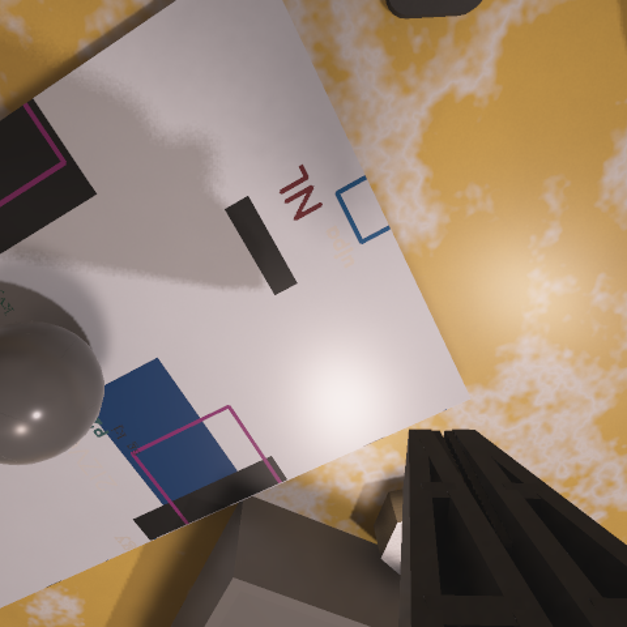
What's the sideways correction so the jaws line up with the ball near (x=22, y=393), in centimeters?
The sideways correction needed to align the end effector with the ball near (x=22, y=393) is 10.0 cm left.
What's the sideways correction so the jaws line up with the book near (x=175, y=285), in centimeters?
The sideways correction needed to align the end effector with the book near (x=175, y=285) is 6.8 cm left.
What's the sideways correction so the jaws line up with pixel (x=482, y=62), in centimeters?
The sideways correction needed to align the end effector with pixel (x=482, y=62) is 2.7 cm right.
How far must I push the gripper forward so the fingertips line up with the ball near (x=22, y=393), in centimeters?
The gripper's remaining advance to be level with the ball near (x=22, y=393) is 2.8 cm.
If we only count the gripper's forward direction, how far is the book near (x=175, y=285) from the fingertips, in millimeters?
The fingertips would come level with the book near (x=175, y=285) after a forward move of 68 mm.
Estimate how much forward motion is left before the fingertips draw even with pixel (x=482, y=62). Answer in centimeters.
The approach-axis offset between the TCP and pixel (x=482, y=62) is 8.0 cm.
